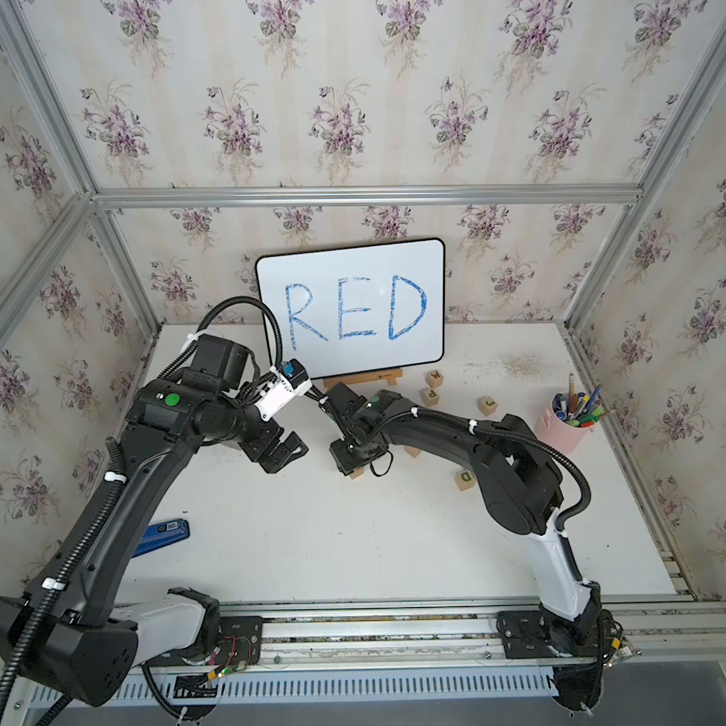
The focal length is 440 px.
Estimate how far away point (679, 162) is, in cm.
89.5
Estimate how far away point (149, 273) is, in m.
1.130
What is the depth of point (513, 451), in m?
0.596
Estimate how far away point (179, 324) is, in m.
1.245
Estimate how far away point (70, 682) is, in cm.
36.8
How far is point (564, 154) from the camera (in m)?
0.932
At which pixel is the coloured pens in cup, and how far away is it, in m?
(576, 409), 0.928 m
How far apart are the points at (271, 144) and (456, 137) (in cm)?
38.1
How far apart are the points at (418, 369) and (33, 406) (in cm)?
80.0
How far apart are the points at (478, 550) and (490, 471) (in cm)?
40.3
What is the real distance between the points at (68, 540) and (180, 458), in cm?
11.9
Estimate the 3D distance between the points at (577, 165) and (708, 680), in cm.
97.4
